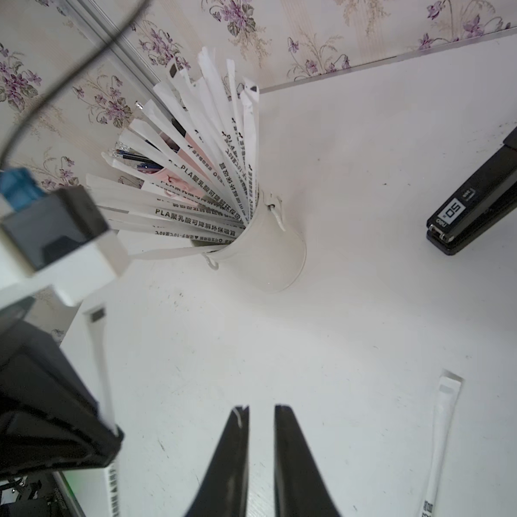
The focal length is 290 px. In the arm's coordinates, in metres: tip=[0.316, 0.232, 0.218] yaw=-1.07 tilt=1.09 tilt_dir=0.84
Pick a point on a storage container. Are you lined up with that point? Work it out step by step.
Storage container: pixel (269, 250)
Spot straight below the gripper: (387, 432)
Error right in the picture ~ -0.068 m
Error up in the picture ~ 0.150 m
Picture right, in the arm's axes = (cos(yaw), sin(yaw)) = (cos(-1.07), sin(-1.07)) = (0.480, -0.877)
Picture up, in the arm's axes = (-sin(yaw), cos(yaw)) = (0.877, 0.480)
Move = error right * picture right + error up * picture up = -0.068 * (0.480, -0.877) + 0.150 * (0.877, 0.480) = (0.099, 0.132) m
New position = tip + move = (0.316, 0.232) + (0.099, 0.132) = (0.415, 0.364) m
Distance to move = sqrt(0.099**2 + 0.132**2) = 0.165 m
Lined up (within 0.02 m)? 0.165 >= 0.02, so no
